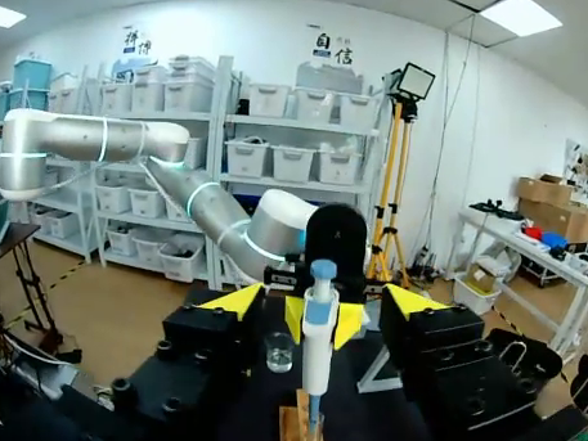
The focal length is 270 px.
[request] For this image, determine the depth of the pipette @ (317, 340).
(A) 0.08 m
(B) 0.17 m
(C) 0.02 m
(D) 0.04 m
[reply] B
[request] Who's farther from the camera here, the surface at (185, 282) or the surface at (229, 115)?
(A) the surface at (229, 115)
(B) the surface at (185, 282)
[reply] B
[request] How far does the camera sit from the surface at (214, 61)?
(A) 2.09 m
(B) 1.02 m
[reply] A
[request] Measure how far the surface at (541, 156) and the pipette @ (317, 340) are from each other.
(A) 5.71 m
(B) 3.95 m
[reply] B
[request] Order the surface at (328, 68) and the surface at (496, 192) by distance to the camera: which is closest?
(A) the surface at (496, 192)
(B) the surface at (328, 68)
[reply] B
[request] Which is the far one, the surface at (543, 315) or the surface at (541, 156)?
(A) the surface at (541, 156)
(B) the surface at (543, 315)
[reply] A
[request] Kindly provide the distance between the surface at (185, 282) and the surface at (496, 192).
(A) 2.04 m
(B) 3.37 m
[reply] B
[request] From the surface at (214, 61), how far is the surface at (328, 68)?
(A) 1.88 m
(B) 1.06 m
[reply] B
